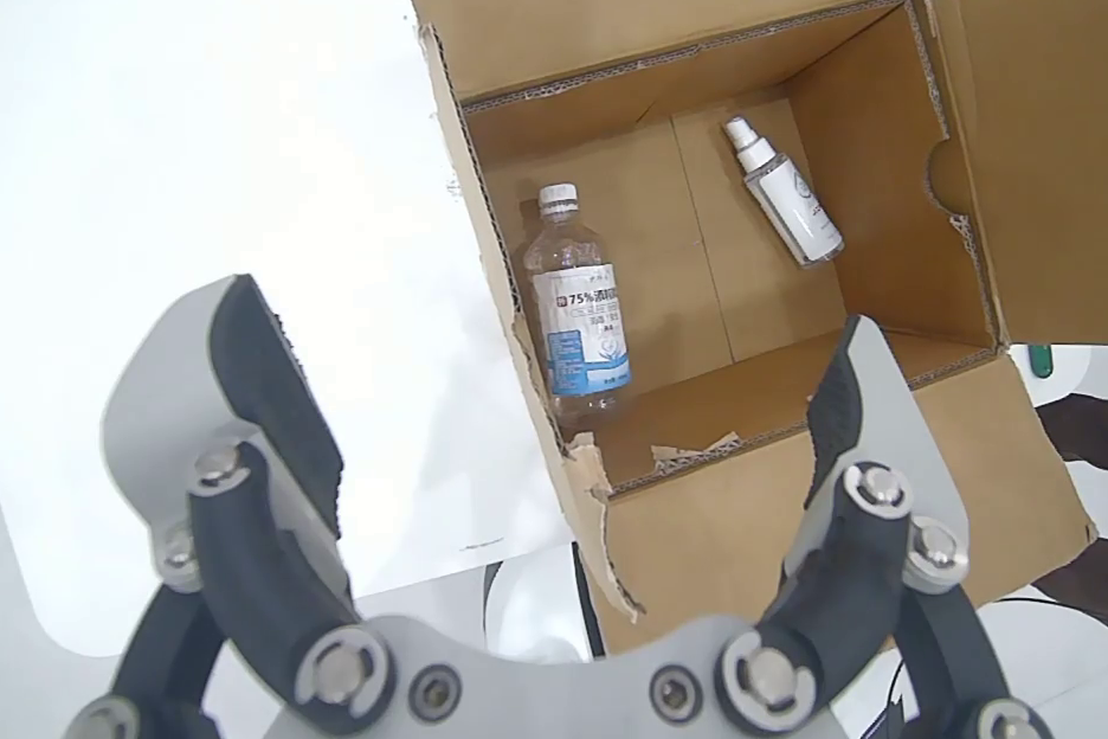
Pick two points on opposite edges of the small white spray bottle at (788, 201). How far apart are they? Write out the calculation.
Physical size ≈ 14.1 cm
Opposite edges: (733, 118), (827, 260)
Size in the image = √((827 − 733)² + (260 − 118)²) = 170 px
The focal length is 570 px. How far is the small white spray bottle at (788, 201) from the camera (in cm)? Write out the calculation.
Depth = focal length × physical size ÷ size in the image = 570 × 14.1 ÷ 170 = 47.3 cm
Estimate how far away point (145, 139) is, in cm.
42.6
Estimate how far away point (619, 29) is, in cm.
30.1
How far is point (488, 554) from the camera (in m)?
0.47
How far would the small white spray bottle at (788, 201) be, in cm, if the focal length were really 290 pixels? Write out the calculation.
Depth = focal length × physical size ÷ size in the image = 290 × 14.1 ÷ 170 = 24.1 cm
